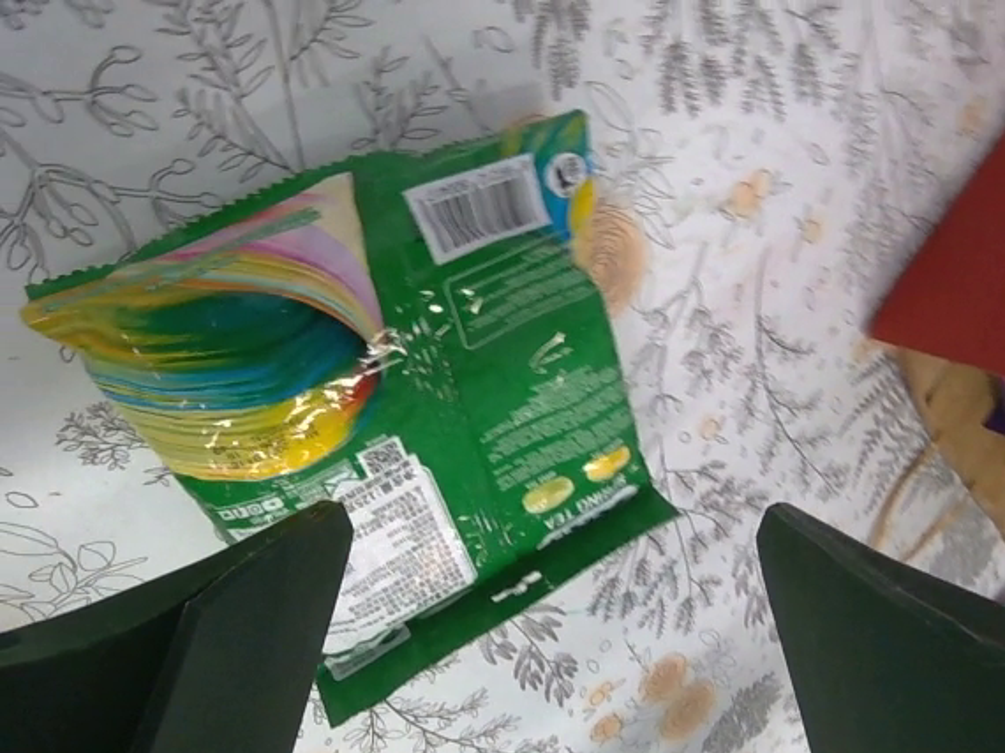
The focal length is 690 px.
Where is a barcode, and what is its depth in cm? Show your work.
Location: (471, 210)
Edge pixels: (467, 172), (491, 242)
Apparent size = sqrt((491 - 467)^2 + (242 - 172)^2) = 74 px
True size: about 1.8 cm
Depth = focal length * true size / apparent size = 690 * 1.8 / 74 = 16.8 cm
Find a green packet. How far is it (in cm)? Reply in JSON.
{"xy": [378, 335], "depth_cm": 16.4}
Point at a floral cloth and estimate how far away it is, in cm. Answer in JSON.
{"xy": [785, 145], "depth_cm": 25.0}
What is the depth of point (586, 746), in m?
0.340
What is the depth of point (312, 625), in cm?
13.1
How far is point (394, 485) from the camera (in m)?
0.191
